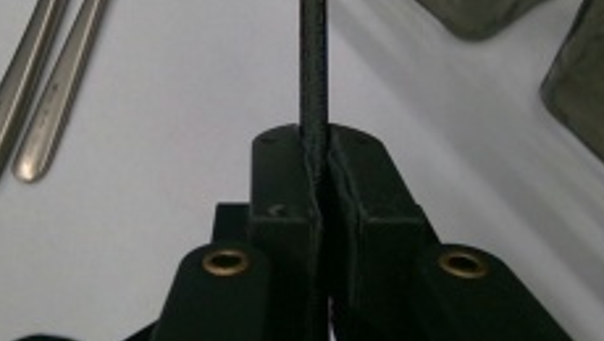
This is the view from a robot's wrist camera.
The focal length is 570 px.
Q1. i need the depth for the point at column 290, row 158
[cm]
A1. 9.2 centimetres.

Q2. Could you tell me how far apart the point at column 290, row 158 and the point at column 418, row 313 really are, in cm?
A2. 3.2 centimetres.

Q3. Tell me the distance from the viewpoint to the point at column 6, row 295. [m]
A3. 0.178 metres.

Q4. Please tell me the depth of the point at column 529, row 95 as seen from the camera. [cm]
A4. 18.8 centimetres.

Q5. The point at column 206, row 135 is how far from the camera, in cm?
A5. 19.4 centimetres.

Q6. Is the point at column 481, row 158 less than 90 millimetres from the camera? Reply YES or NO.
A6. NO.

